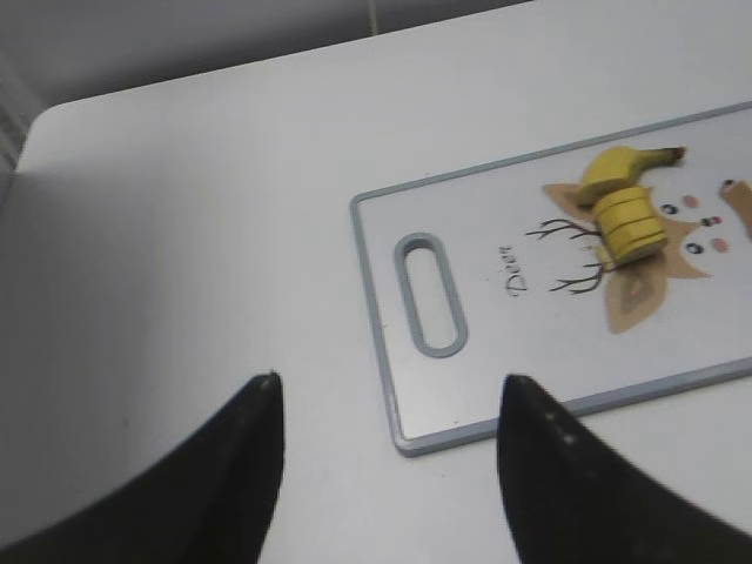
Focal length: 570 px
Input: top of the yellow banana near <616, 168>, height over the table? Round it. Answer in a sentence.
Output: Measured up from the table, the highest point of the yellow banana near <616, 168> is at 4 cm.
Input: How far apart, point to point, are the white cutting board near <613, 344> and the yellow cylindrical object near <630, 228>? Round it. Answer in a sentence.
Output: distance from the white cutting board near <613, 344> to the yellow cylindrical object near <630, 228> is roughly 8 cm
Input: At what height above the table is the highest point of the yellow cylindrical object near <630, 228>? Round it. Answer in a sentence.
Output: Measured up from the table, the highest point of the yellow cylindrical object near <630, 228> is at 4 cm.
